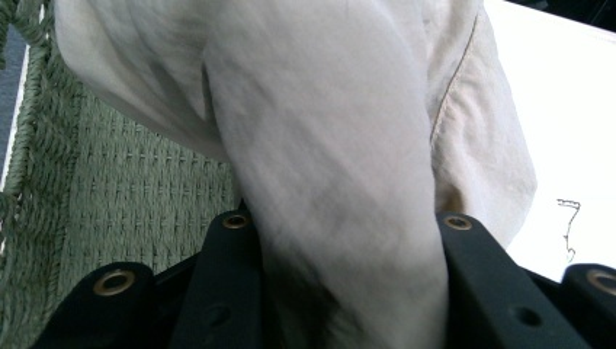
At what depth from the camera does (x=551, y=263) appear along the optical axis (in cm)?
34.1

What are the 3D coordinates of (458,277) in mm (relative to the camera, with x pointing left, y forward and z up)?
(-30, 62, -20)

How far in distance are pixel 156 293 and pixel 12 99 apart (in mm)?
228

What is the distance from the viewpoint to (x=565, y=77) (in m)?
0.423

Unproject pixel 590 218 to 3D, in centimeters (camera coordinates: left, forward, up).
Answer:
(-33.8, 37.4, -5.3)

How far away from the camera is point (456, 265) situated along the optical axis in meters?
0.063

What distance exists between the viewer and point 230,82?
0.215ft

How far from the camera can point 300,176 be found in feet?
0.207

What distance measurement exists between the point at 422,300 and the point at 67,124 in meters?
0.253

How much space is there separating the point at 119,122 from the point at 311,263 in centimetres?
23.5

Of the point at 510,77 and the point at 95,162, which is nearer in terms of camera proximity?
the point at 95,162

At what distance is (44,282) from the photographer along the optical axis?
0.662 ft

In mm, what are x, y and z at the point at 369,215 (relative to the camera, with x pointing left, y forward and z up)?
(-12, 60, -8)

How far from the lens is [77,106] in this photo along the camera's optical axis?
0.759 ft

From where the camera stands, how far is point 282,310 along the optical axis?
0.222ft

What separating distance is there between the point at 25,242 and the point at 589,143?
1.918 feet

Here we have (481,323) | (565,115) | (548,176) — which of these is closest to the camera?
(481,323)

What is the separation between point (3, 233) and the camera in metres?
0.157

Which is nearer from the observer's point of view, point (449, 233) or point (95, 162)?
point (449, 233)

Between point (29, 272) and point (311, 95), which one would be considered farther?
point (29, 272)

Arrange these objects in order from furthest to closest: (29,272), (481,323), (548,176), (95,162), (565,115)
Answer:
1. (565,115)
2. (548,176)
3. (95,162)
4. (29,272)
5. (481,323)

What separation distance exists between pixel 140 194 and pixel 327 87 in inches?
8.67

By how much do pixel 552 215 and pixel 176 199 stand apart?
1.288 ft
